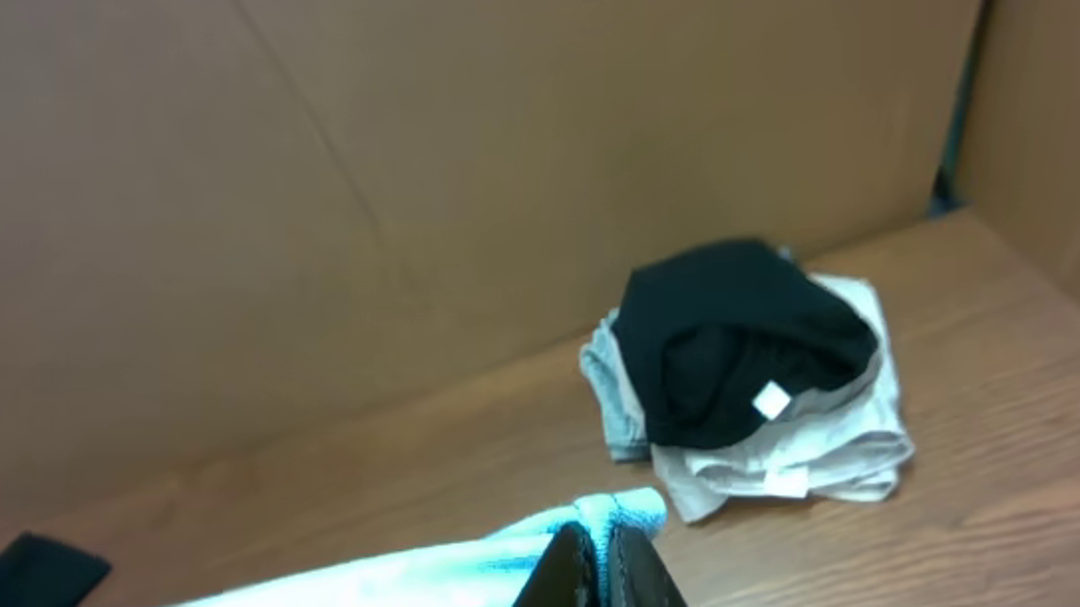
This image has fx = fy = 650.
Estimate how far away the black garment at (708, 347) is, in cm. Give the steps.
Physical size ≈ 21.4 cm
Opposite edges: (630, 377), (840, 298)
Apparent size = √((840 − 630)² + (377 − 298)²) = 224 px
Distance from the camera = focal length × physical size ÷ apparent size = 650 × 21.4 ÷ 224 = 62.1 cm
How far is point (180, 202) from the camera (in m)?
0.577
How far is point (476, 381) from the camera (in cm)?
84.8
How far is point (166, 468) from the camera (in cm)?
84.5
